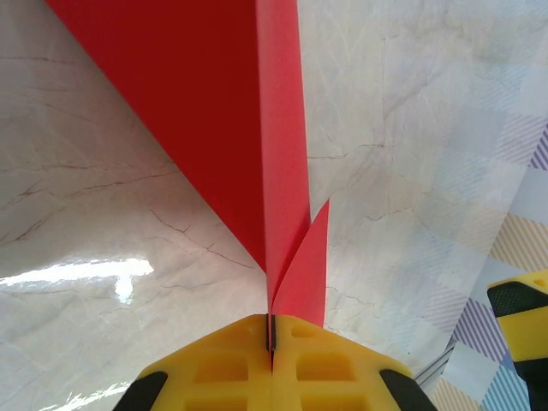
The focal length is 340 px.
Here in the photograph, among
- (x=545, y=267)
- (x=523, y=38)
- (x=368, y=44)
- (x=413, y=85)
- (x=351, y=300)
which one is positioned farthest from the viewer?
(x=545, y=267)

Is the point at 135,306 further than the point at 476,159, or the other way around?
the point at 476,159

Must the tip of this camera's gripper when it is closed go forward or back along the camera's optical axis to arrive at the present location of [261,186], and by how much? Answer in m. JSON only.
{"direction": "forward", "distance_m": 0.030}

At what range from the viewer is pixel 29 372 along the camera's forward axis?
0.10m

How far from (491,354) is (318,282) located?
603mm

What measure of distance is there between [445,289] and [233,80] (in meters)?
0.44

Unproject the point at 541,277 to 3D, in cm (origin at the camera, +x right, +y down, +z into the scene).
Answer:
(13.0, 3.4, 15.9)

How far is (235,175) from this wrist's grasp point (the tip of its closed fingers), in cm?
5.3

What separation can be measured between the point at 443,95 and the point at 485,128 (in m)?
0.12

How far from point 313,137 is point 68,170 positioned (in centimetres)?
10.0

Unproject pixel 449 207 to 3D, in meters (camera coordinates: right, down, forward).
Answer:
(0.175, 0.001, 0.325)

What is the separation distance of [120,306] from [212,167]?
5.7cm

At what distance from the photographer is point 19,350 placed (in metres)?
0.10

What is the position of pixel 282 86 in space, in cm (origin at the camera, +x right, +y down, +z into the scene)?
(0.5, -4.5, 12.4)

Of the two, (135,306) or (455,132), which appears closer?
(135,306)

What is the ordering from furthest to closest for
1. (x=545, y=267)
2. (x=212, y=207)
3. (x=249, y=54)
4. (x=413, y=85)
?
(x=545, y=267) → (x=413, y=85) → (x=212, y=207) → (x=249, y=54)

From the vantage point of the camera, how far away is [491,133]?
335mm

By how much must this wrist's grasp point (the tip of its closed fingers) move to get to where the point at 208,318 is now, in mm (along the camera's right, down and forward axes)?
(-27, 14, 54)

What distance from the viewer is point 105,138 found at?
3.64 inches

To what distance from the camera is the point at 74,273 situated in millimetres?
100

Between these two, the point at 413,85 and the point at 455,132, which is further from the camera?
the point at 455,132

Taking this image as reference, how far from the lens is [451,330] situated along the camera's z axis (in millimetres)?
581

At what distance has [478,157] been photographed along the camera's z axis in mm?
335

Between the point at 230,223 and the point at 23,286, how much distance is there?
0.07 m

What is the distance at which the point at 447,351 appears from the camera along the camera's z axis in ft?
2.04

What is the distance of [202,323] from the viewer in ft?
0.48

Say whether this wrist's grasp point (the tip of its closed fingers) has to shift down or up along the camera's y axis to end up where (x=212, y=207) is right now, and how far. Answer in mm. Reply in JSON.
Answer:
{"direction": "up", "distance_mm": 35}
